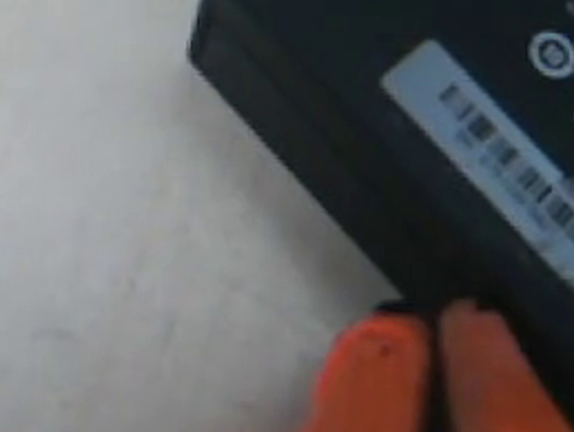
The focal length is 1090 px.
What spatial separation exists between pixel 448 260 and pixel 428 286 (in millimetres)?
10

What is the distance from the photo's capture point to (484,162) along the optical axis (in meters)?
0.12

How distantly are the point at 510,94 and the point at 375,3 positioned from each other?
0.02 meters

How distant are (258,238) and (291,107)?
2.0 centimetres

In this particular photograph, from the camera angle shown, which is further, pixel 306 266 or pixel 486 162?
pixel 306 266

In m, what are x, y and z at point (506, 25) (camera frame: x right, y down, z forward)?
(0.025, -0.021, 0.121)

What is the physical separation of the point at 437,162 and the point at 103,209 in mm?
43

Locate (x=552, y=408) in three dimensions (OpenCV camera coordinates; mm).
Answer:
(23, 16, 93)

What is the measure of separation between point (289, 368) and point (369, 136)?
0.110 feet

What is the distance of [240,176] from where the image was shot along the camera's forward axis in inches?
5.51

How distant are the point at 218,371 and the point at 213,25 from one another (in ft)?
0.13

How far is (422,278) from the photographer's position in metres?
0.13

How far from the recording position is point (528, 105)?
4.67 inches

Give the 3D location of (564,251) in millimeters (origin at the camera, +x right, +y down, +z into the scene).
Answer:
(29, 4, 115)

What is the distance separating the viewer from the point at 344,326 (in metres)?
0.14

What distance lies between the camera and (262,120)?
0.14 m

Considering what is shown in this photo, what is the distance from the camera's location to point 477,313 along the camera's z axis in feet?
0.37

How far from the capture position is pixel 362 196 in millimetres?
127

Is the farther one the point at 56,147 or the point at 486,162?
the point at 56,147

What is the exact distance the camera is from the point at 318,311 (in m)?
0.14
